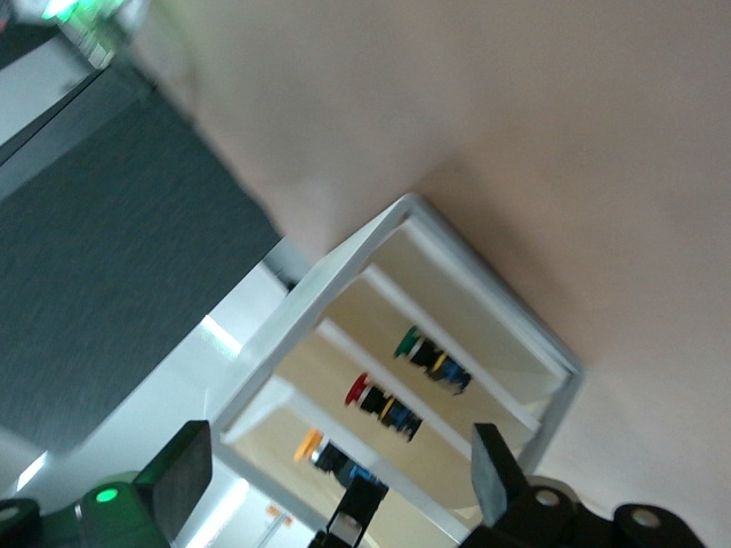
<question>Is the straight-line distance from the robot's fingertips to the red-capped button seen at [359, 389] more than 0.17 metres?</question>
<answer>Yes</answer>
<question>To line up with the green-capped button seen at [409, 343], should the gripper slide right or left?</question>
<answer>Right</answer>
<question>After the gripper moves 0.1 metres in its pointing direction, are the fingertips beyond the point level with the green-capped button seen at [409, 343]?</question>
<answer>No</answer>
